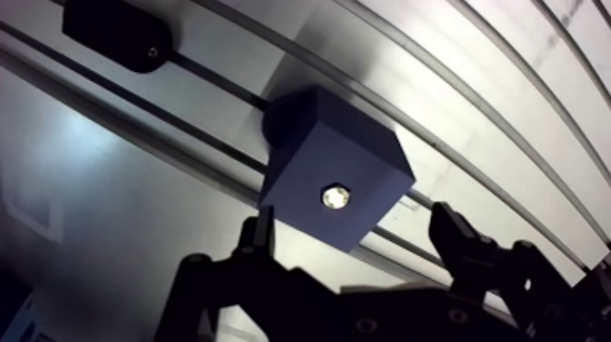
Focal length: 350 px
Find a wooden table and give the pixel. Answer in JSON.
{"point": null}
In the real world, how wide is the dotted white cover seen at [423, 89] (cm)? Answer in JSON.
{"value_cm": null}
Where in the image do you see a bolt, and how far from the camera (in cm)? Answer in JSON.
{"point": [335, 196], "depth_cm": 21.7}
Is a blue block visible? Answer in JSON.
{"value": true}
